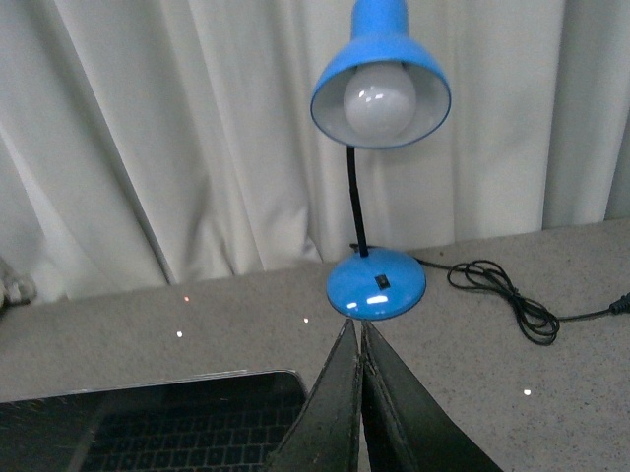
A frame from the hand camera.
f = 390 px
Q: What distance is there between the blue desk lamp located at (378, 97) and the surface at (276, 158)?
A: 9.6in
Q: What distance is the blue desk lamp located at (378, 97) from the camera at?
A: 12.2in
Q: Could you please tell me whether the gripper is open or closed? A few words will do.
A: It looks closed
Q: how far away is the surface at (354, 90) from the camera in this shot
A: 12.5in
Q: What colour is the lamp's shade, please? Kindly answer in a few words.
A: Blue
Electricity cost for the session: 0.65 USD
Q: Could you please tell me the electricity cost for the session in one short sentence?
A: The electricity cost for the session is 0.65 USD.
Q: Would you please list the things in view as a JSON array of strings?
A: ["desk lamp", "light bulb", "cord", "curtain", "grey speckled surface", "black object with a grid pattern", "gripper"]
Q: How far does the camera sit from the surface at (431, 352)?
A: 17.7in
